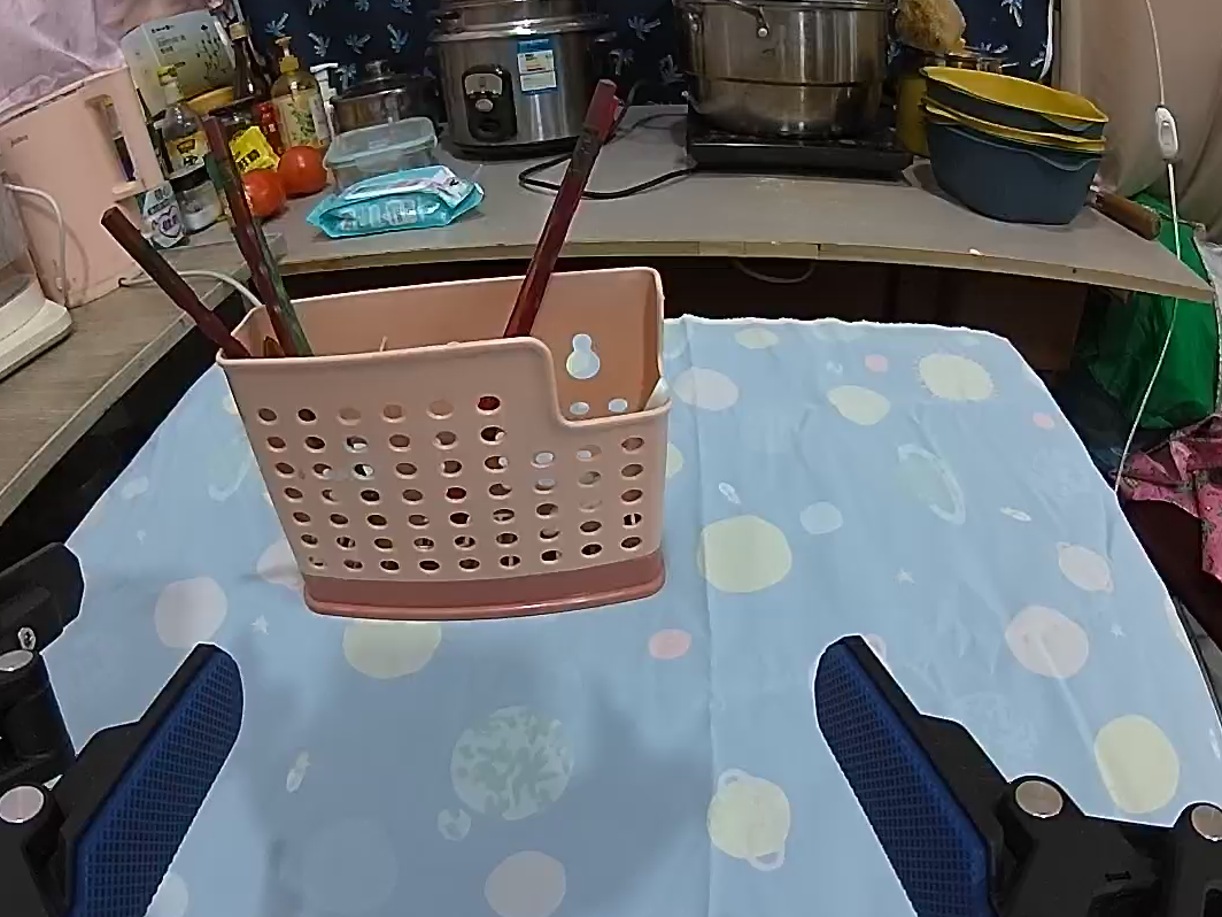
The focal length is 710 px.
The pink perforated utensil holder: how wide in millimeters? Reply in plain English. -> I'd say 177mm.
depth from camera for the blue dotted cloth at (555,891)
(Unit: millimeters) Reply in plain English. -> 229mm, roughly.
